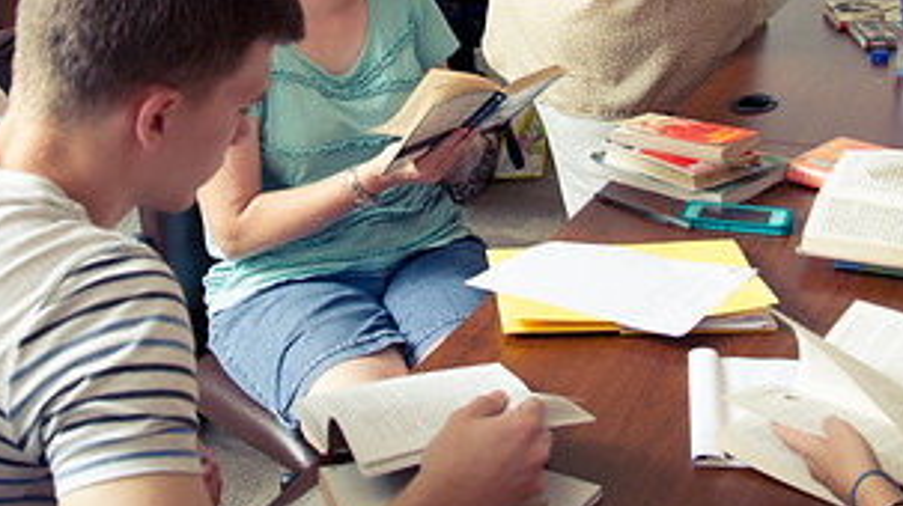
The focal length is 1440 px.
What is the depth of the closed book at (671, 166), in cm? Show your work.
Edges: (595, 155), (738, 176)
Real size across the view ≈ 18.7 cm
Size in the image = sqrt((738 - 595)^2 + (176 - 155)^2) = 145 px
Distance = focal length * real size / size in the image = 1440 * 18.7 / 145 = 185.7 cm
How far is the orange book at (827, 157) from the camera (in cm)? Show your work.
Edges: (786, 177), (881, 149)
Real size across the view ≈ 13.2 cm
Size in the image = sqrt((881 - 786)^2 + (177 - 149)^2) = 99 px
Distance = focal length * real size / size in the image = 1440 * 13.2 / 99 = 192.0 cm
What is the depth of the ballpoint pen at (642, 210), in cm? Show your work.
Edges: (594, 200), (689, 224)
Real size across the view ≈ 12.1 cm
Size in the image = sqrt((689 - 594)^2 + (224 - 200)^2) = 98 px
Distance = focal length * real size / size in the image = 1440 * 12.1 / 98 = 177.8 cm
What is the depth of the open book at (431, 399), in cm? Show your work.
Edges: (314, 449), (568, 399)
Real size across the view ≈ 22.9 cm
Size in the image = sqrt((568 - 314)^2 + (449 - 399)^2) = 259 px
Distance = focal length * real size / size in the image = 1440 * 22.9 / 259 = 127.3 cm
